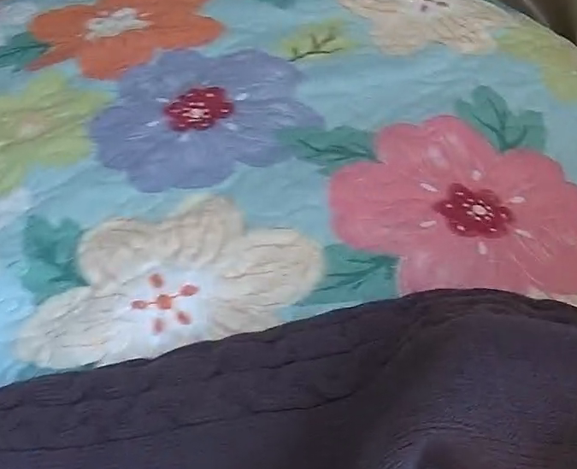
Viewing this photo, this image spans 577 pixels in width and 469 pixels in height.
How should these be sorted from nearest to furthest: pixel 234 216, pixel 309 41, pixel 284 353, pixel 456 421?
1. pixel 456 421
2. pixel 284 353
3. pixel 234 216
4. pixel 309 41

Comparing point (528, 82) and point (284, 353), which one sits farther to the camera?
point (528, 82)

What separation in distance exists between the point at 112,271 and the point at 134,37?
257mm

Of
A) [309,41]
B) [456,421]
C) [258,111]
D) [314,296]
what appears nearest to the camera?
[456,421]

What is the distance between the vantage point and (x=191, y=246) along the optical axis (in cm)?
37.2

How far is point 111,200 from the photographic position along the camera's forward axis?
40.8cm

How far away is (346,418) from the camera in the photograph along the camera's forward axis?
275 millimetres

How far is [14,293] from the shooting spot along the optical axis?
365mm

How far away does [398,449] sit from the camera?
0.744 feet

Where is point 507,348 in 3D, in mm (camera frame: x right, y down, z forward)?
(88, 42, 241)

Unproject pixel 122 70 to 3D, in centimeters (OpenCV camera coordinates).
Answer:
(-12.9, -13.8, 50.0)

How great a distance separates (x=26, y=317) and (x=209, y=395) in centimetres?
13.7

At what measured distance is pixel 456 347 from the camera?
248 millimetres

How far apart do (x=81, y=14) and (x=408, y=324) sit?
1.467 feet

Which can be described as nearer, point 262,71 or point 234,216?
point 234,216

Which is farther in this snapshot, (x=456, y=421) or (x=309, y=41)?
(x=309, y=41)

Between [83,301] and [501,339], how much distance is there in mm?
232

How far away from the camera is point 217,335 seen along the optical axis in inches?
13.03

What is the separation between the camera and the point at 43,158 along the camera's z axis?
1.458ft

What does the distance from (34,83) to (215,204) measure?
234 mm

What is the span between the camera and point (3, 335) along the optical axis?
13.63 inches

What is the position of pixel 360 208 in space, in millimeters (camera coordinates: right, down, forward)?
(43, -16, 379)

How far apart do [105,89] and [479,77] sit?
0.29 meters
